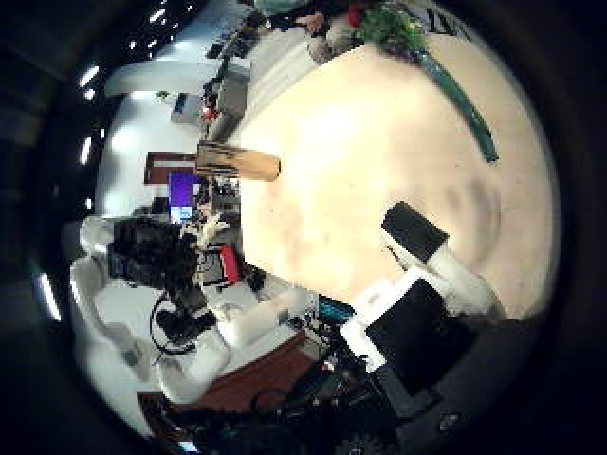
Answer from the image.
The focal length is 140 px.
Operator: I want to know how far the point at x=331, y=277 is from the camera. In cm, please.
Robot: 38.5 centimetres
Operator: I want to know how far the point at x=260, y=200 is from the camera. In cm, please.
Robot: 61.0 centimetres
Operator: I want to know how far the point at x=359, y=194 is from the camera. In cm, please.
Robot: 31.4 centimetres
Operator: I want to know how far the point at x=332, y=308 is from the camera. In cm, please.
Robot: 44.7 centimetres
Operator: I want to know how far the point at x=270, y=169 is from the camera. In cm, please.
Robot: 47.5 centimetres
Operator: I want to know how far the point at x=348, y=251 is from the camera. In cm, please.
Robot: 34.5 centimetres
